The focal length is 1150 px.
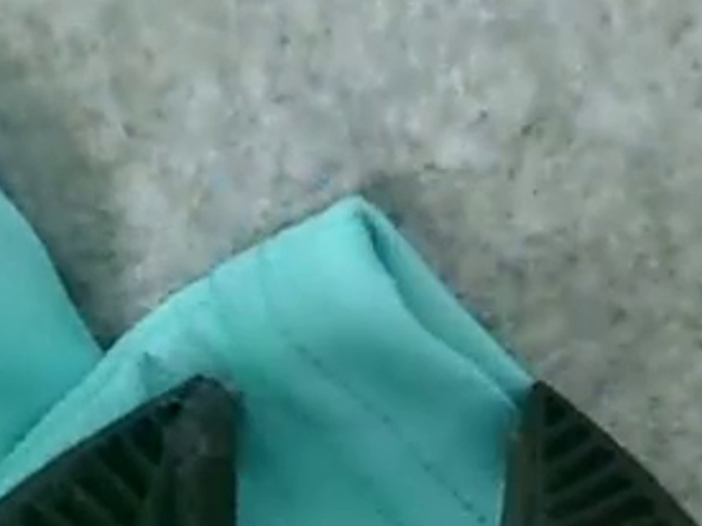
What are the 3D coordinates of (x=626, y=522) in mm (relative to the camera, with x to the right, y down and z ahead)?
(24, 23, 103)

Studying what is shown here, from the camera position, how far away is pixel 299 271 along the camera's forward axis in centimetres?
11.3

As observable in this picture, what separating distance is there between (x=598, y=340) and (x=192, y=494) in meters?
0.044

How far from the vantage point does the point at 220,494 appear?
11.4 centimetres

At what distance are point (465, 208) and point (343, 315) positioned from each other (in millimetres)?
17

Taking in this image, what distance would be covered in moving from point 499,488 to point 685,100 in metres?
0.043

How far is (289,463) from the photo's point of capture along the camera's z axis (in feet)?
0.389

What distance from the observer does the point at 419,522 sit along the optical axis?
0.120 metres

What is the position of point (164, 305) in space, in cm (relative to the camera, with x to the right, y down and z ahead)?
(-1.9, 0.4, 11.5)

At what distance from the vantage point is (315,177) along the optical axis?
0.373 feet

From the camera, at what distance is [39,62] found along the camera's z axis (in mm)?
109

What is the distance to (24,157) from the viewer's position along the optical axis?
111mm

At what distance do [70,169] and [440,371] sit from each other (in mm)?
41

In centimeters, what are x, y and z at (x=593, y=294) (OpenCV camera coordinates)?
(2.5, 0.3, 11.9)

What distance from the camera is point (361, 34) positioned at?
4.32 inches

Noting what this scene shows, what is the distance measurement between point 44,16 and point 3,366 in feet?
0.114

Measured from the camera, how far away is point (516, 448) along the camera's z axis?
11.3 cm
